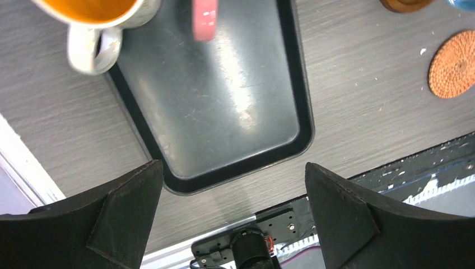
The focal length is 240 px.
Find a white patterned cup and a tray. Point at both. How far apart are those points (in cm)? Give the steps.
White patterned cup: pixel (96, 18), depth ≈ 18.9 cm
Tray: pixel (215, 93), depth ≈ 33.7 cm
Offset across the image ≈ 8.7 cm
Depth offset = 33.7 − 18.9 = 14.8 cm
Straight-line distance = √(offset across the image² + depth offset²) = √(8.7² + 14.8²) = 17.2 cm
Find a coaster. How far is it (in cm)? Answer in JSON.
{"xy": [452, 65], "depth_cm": 39.1}
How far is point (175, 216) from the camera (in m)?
0.409
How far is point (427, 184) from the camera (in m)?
0.498
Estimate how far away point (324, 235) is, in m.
0.117
